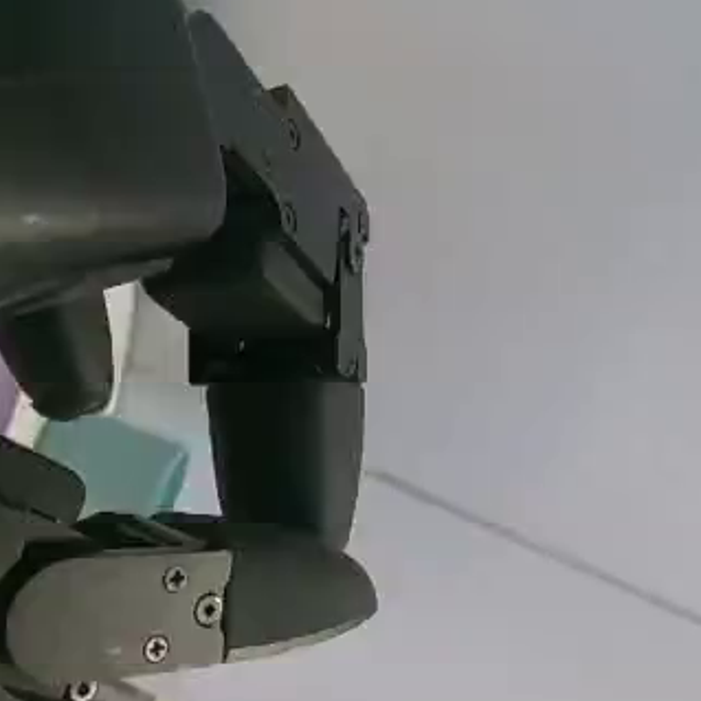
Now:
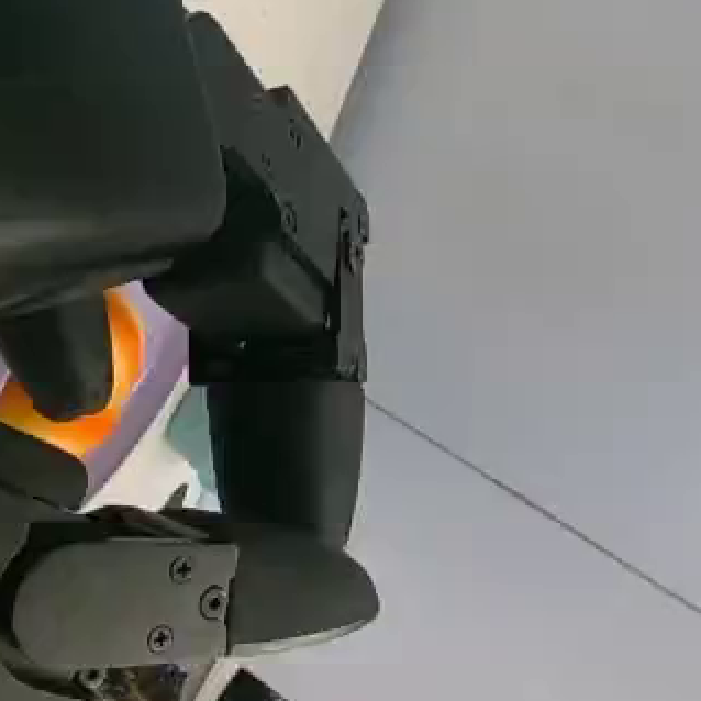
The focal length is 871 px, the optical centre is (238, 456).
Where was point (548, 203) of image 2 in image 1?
[373, 187]
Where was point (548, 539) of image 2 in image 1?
[437, 521]
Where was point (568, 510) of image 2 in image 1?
[451, 489]
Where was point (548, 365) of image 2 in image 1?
[404, 348]
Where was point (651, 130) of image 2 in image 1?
[457, 102]
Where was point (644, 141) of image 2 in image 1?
[453, 114]
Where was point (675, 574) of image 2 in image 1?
[564, 535]
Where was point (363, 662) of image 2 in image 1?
[284, 675]
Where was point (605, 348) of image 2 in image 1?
[455, 322]
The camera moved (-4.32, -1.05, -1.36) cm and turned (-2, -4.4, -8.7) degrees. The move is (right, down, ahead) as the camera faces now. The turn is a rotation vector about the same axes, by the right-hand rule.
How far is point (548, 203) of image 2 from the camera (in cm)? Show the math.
Match in image 1: (373, 187)
Lens distortion: small
With the camera's turn undone = (373, 187) rotated by (2, 4.4, 8.7) degrees = (487, 178)
Shift in x = 487 - 548 = -61 px
Pixels from centre = 487 - 238 = 249 px
Depth = (focal length * move right - pixels from centre * move ahead) / shift = (871 * (-4.32) - 249 * (-1.36)) / (-61) = (-3762.72 - (-338.64)) / (-61) = -3424.08 / (-61) = 56.1 cm
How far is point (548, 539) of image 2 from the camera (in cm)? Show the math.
Match in image 1: (437, 521)
Lens distortion: small
With the camera's turn undone = (437, 521) rotated by (2, 4.4, 8.7) degrees = (498, 527)
Shift in x = 498 - 548 = -50 px
Pixels from centre = 498 - 238 = 260 px
Depth = (focal length * move right - pixels from centre * move ahead) / shift = (871 * (-4.32) - 260 * (-1.36)) / (-50) = (-3762.72 - (-353.6)) / (-50) = -3409.12 / (-50) = 68.2 cm
